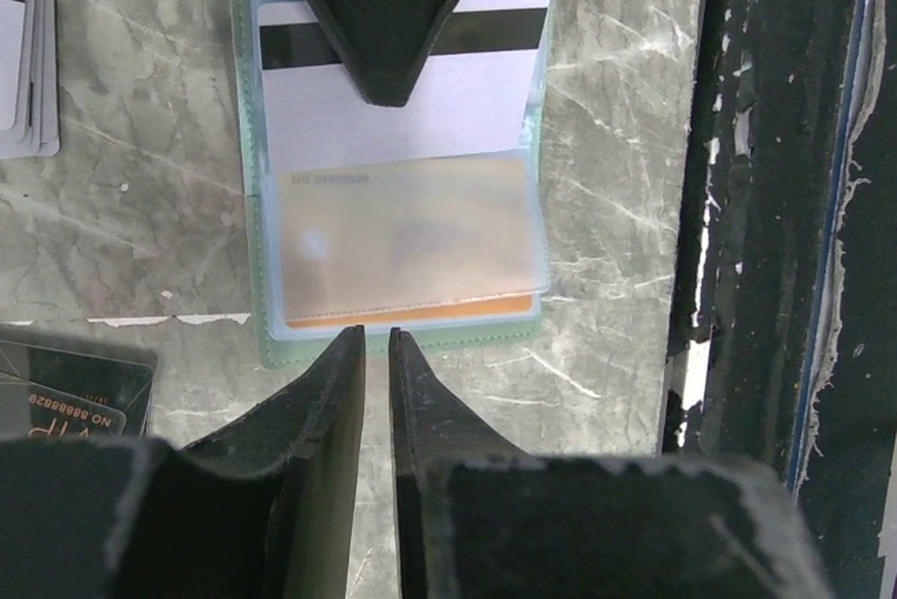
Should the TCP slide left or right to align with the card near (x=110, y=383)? left
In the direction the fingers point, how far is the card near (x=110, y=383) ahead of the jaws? 0.010 metres
